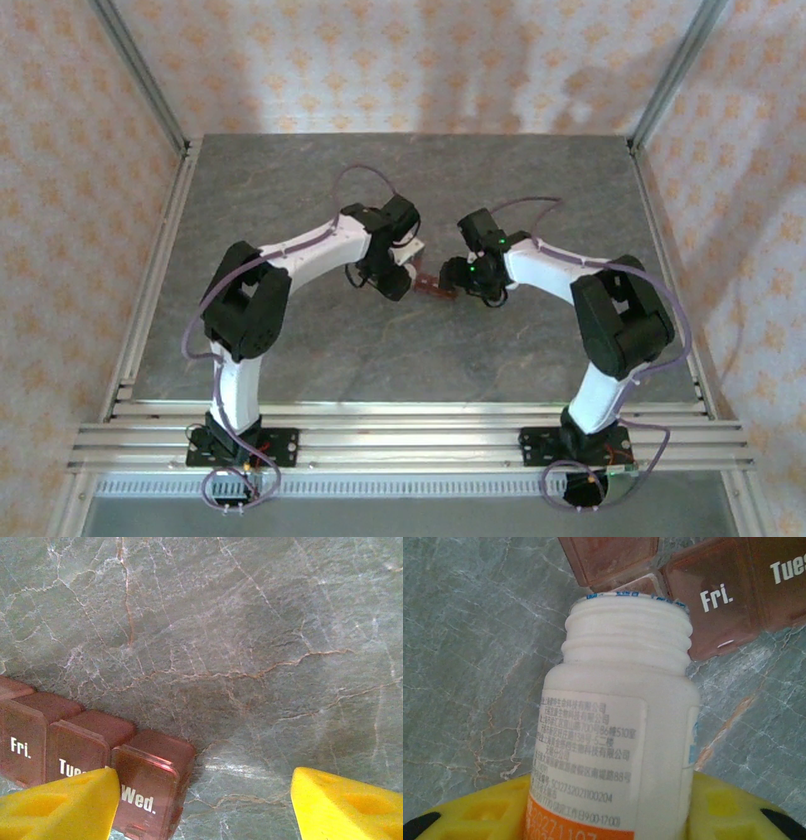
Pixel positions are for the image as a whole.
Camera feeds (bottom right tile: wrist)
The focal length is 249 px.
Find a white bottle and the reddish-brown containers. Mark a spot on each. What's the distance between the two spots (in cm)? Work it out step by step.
White bottle: at (623, 700), depth ≈ 5.5 cm
Reddish-brown containers: at (718, 594), depth ≈ 8.7 cm
Difference across the image ≈ 5.1 cm
Depth difference = 8.7 - 5.5 = 3.2 cm
Straight-line distance = sqrt(difference across the image^2 + depth difference^2) = sqrt(5.1^2 + 3.2^2) = 6.0 cm
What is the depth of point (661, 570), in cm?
8.5
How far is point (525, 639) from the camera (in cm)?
11.2
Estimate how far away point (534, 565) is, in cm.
10.3
